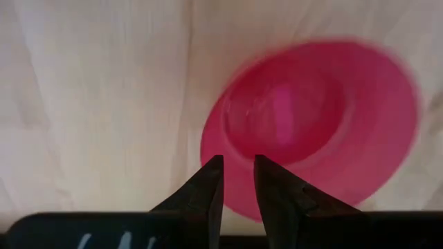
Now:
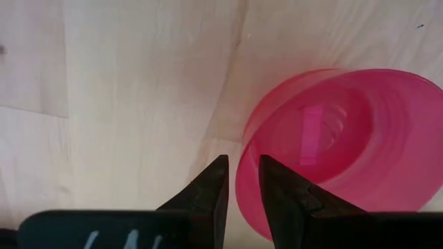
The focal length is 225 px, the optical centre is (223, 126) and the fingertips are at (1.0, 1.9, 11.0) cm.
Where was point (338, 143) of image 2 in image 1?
[309, 125]
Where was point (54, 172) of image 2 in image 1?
[49, 177]
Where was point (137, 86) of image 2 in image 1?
[104, 87]
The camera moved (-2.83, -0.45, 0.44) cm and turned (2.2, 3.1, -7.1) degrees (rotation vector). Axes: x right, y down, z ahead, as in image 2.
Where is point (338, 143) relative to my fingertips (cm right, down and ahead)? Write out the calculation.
In image 1: (309, 125)
Lens distortion: small
Corrected for the turn = (309, 125) rotated by (-2.2, -3.1, 7.1) degrees = (294, 143)
Disparity in x = 294 − 338 = -44 px
Pixels from centre = 294 − 223 = 71 px
Depth = (focal length × move right − pixels from centre × move ahead) / disparity = (225 × (-2.83) − 71 × 0.44) / (-44) = (-636.75 − 31.24) / (-44) = -667.99 / (-44) = 15.2 cm
Right of the camera = (x − centre x) × depth / focal length = (338 − 223) × 15.2 / 225 = 7.8 cm
Down from the camera = (y − centre y) × depth / focal length = (143 − 126) × 15.2 / 225 = 1.1 cm
Offset = (right, down, depth) − fingertips = (7.8, 1.1, 15.2) − (1.0, 1.9, 11.0) = (6.8, -0.8, 4.2) cm
Between the fingers? no
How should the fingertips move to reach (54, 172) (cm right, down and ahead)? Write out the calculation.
In image 1: (49, 177)
Lens distortion: small
Corrected for the turn = (49, 177) rotated by (-2.2, -3.1, 7.1) degrees = (21, 165)
Disparity in x = 21 − 54 = -33 px
Pixels from centre = 21 − 223 = -202 px
Depth = (focal length × move right − pixels from centre × move ahead) / disparity = (225 × (-2.83) − (-202) × 0.44) / (-33) = (-636.75 − (-88.88)) / (-33) = -547.87 / (-33) = 16.6 cm
Right of the camera ≈ -12.7 cm
Down from the camera ≈ 3.4 cm
Offset = (right, down, depth) − fingertips = (-12.7, 3.4, 16.6) − (1.0, 1.9, 11.0) = (-13.7, 1.5, 5.6) cm
Between the fingers? no
